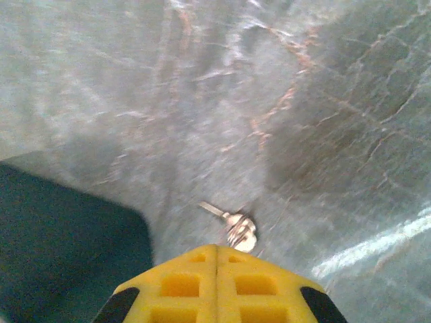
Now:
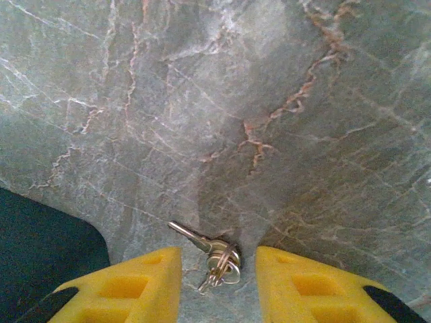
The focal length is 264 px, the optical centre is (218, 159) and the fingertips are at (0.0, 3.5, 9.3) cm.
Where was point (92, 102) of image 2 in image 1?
[145, 113]
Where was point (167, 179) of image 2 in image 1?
[197, 167]
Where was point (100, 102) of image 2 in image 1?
[151, 113]
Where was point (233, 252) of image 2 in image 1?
[249, 224]
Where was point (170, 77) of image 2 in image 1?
[199, 92]
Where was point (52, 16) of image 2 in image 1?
[121, 57]
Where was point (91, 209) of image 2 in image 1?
[140, 198]
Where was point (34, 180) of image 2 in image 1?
[97, 178]
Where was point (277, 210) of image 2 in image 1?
[280, 185]
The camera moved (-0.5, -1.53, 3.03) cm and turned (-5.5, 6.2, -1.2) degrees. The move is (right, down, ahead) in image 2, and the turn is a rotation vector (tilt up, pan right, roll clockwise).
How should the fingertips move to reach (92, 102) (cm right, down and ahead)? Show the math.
Match in image 1: (145, 113)
Lens distortion: small
Corrected for the turn = (145, 113) rotated by (5.5, -6.2, 1.2) degrees = (112, 82)
Shift in x = 112 - 92 = 20 px
Pixels from centre = 112 - 218 = -106 px
Depth = (focal length * move right - pixels from centre * move ahead) / shift = (264 * (-0.5) - (-106) * 3.03) / 20 = (-132 - (-321.18)) / 20 = 189.18 / 20 = 9.5 cm
Right of the camera = (x - centre x) * depth / focal length = (92 - 218) * 9.5 / 264 = -4.5 cm
Down from the camera = (y - centre y) * depth / focal length = (102 - 159) * 9.5 / 264 = -2.1 cm
From the fingertips = (right, down, depth) - fingertips = (-4.5, -2.1, 9.5) - (0.0, 3.5, 9.3) = (-4.5, -5.6, 0.2) cm
Between the fingers? no
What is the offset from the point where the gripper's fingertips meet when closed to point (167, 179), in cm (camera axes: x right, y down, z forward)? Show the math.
Match in image 1: (197, 167)
Lens distortion: small
Corrected for the turn = (197, 167) rotated by (5.5, -6.2, 1.2) degrees = (168, 141)
Shift in y = 141 - 179 = -38 px
Pixels from centre = 141 - 159 = -18 px
Depth = (focal length * move down - pixels from centre * move ahead) / shift = (264 * (-1.53) - (-18) * 3.03) / (-38) = (-403.92 - (-54.54)) / (-38) = -349.38 / (-38) = 9.2 cm
Right of the camera = (x - centre x) * depth / focal length = (167 - 218) * 9.2 / 264 = -1.8 cm
Down from the camera = (y - centre y) * depth / focal length = (179 - 159) * 9.2 / 264 = 0.7 cm
From the fingertips = (right, down, depth) - fingertips = (-1.8, 0.7, 9.2) - (0.0, 3.5, 9.3) = (-1.8, -2.8, -0.1) cm
Between the fingers? no
